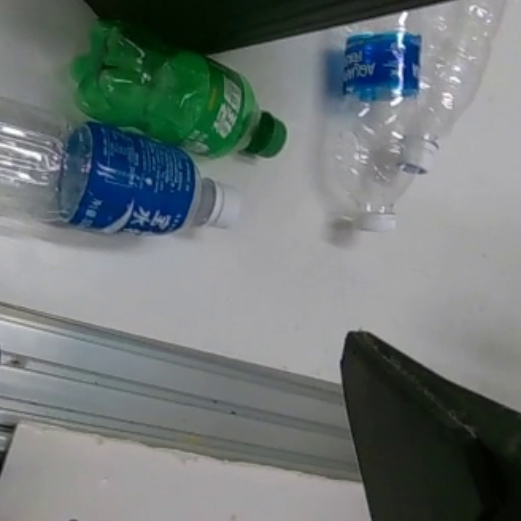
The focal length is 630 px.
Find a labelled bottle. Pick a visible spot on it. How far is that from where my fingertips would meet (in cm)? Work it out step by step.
Where the fingertips would meet: at (165, 343), depth ≈ 14.9 cm
Labelled bottle: at (153, 88), depth ≈ 36.9 cm
Forward = object depth − fingertip depth = 36.9 − 14.9 = 22.0 cm
Right of the fingertips ≈ -1.5 cm
Down from the fingertips ≈ -12.6 cm
Straight-line distance = √(forward² + right² + down²) = √(22.0² + (-1.5)² + (-12.6)²) = 25.4 cm
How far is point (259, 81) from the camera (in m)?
0.47
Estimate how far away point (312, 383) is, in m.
0.52
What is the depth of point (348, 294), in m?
0.53
